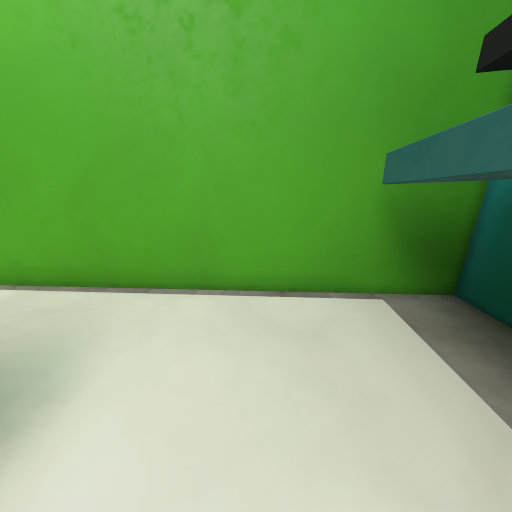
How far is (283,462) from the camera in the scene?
0.742 feet

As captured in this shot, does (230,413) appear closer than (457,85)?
Yes

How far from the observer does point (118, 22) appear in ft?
1.704

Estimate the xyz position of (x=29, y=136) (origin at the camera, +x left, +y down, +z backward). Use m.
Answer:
(0.747, -0.394, -0.638)

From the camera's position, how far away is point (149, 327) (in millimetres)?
474

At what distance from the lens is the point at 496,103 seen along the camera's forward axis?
18.94 inches

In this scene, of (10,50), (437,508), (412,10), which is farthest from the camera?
(10,50)

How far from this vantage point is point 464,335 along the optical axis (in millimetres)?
460

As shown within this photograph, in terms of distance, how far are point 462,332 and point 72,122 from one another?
49.05 inches

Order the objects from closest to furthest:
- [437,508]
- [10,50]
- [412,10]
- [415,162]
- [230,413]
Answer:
[437,508] → [230,413] → [415,162] → [412,10] → [10,50]

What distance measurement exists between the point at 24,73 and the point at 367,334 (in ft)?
3.930

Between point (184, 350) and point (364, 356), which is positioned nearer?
point (364, 356)

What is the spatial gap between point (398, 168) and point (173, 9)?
689 millimetres

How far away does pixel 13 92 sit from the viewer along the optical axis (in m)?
0.602

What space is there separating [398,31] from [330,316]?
2.322ft

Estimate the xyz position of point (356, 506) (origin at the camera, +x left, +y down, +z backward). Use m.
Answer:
(-0.100, 0.249, -0.193)

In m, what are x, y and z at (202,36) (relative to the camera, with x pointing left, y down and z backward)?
(0.140, -0.576, -0.508)

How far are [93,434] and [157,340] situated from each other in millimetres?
177

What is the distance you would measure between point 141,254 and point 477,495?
0.873 meters

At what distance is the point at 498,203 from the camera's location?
50.6cm

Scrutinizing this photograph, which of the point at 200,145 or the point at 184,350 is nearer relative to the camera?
the point at 184,350

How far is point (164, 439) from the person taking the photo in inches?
9.92

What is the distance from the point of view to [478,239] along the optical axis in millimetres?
556
